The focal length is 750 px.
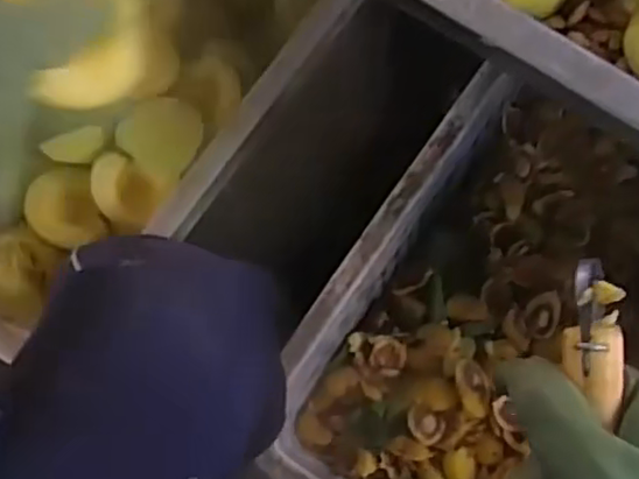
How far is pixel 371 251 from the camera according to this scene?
491mm

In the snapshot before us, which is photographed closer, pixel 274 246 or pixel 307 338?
pixel 307 338

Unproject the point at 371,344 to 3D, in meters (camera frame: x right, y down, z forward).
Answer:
(0.040, 0.082, 0.570)

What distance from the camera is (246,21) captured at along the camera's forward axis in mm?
580

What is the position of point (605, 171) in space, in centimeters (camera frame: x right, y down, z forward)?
(24.2, -5.6, 62.5)

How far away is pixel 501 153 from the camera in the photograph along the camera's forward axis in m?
0.606

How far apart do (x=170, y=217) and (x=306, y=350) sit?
0.125m

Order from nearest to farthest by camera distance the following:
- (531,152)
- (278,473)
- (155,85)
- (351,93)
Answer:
1. (278,473)
2. (155,85)
3. (531,152)
4. (351,93)

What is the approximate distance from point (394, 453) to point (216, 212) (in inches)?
11.83

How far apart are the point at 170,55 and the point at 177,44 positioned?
0.011 meters

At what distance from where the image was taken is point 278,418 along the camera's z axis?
1.287 feet

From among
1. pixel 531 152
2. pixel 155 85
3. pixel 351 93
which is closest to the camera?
pixel 155 85

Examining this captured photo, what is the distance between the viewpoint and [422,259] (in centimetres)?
58.7

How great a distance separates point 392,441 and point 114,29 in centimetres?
34.9

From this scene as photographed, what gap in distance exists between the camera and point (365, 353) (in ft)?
1.876

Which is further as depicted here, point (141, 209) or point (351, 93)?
point (351, 93)

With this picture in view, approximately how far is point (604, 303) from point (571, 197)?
32.5 cm

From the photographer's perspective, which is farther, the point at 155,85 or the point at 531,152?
the point at 531,152

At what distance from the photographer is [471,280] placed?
59.0 centimetres

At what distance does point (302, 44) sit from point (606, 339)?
0.318 m

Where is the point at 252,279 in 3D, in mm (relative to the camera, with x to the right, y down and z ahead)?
(-35, 22, 406)

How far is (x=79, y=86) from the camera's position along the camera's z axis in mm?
339

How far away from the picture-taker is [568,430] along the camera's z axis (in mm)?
272
